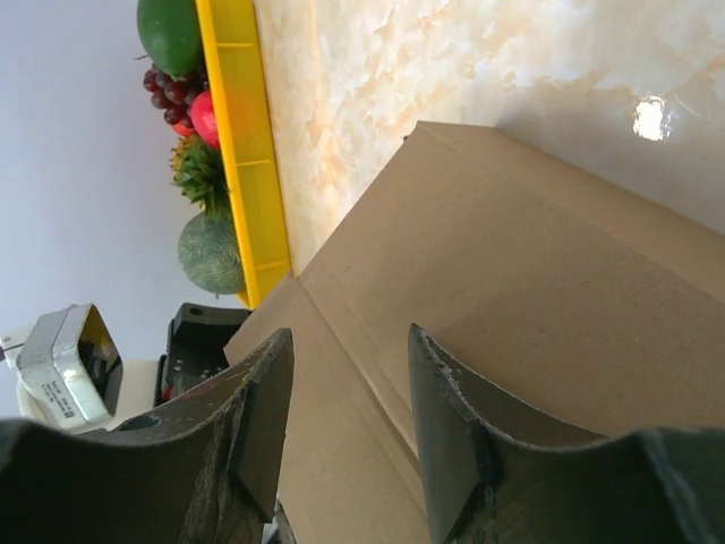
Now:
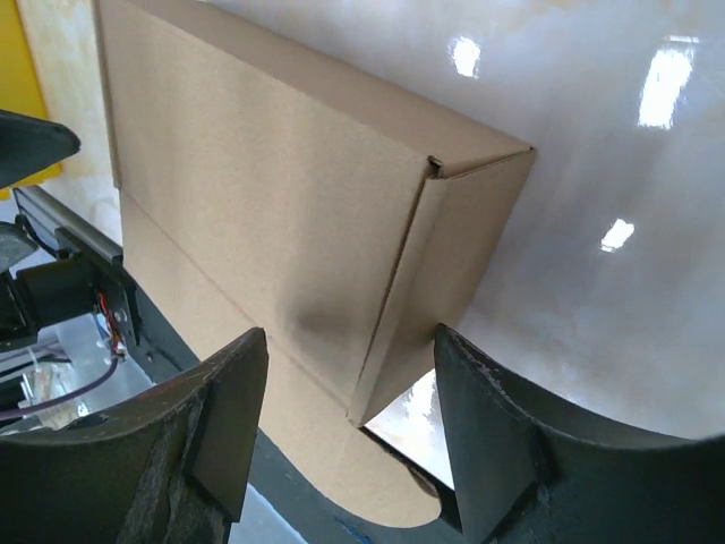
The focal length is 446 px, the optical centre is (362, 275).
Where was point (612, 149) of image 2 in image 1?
out of view
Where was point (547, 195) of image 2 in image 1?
out of view
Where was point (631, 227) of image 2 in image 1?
out of view
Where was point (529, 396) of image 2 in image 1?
on the gripper
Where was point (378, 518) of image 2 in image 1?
out of view
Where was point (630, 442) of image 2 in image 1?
on the gripper
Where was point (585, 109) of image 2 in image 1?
out of view
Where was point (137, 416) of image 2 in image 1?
on the gripper
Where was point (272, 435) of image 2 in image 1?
out of view
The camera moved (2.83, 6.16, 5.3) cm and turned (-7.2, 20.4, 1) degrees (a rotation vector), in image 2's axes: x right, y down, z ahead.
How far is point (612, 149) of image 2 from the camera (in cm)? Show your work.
Same point in image 1: out of view, so can't triangulate
Estimated depth ≈ 11.5 cm
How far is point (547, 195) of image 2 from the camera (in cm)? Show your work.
Same point in image 1: out of view, so can't triangulate
Estimated depth ≈ 13.0 cm
